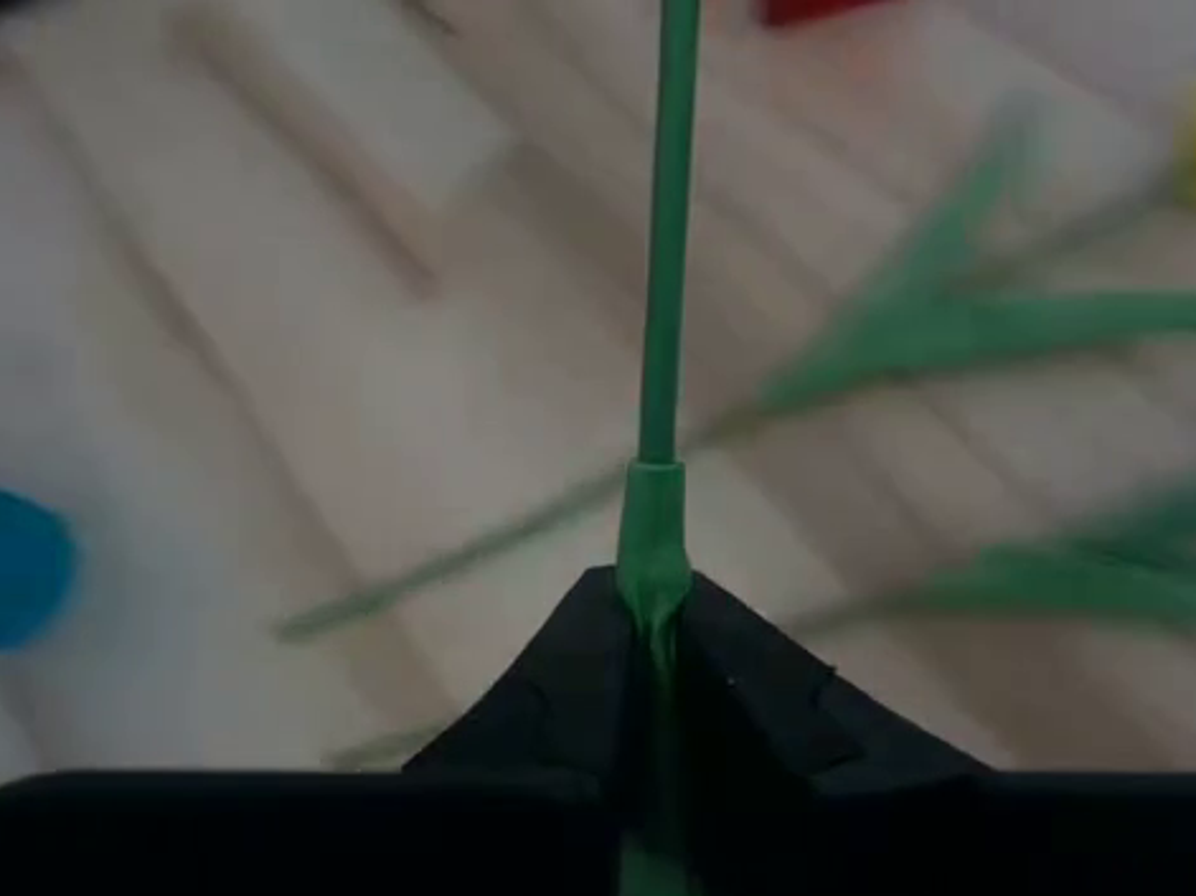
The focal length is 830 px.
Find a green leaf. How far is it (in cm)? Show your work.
Pixel: (1029, 582)
Edge pixels: (1126, 626), (1131, 552)
Apparent size = √((1131 - 1126)² + (626 - 552)²) = 74 px
Actual size ≈ 1.8 cm
Depth = focal length × actual size / apparent size = 830 × 1.8 / 74 = 20.2 cm
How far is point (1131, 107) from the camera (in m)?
0.23
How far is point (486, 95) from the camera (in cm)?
29.2
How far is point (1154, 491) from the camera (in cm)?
20.3
